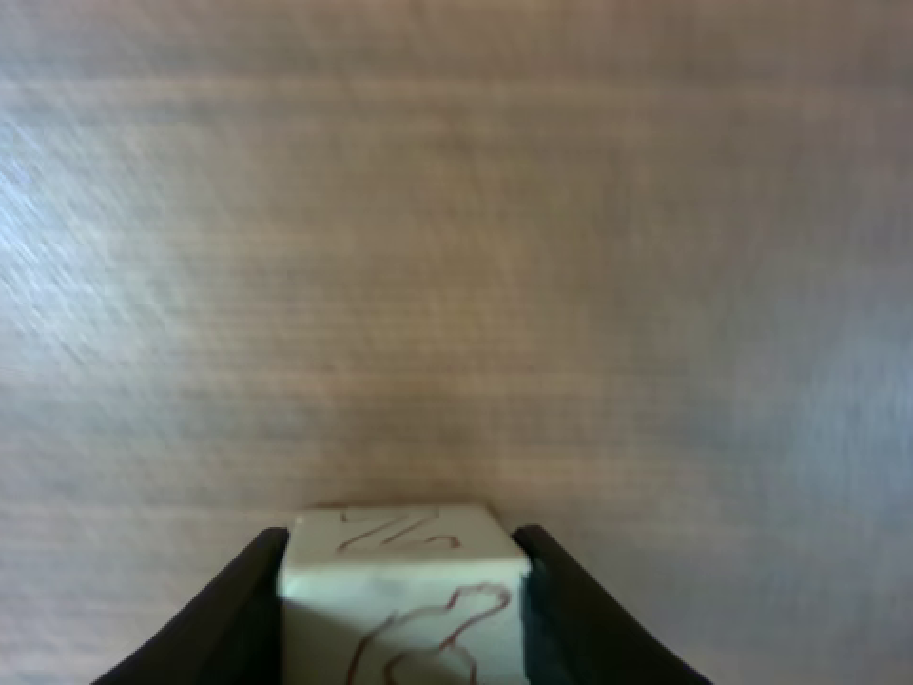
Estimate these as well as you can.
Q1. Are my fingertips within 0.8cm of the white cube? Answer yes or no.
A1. no

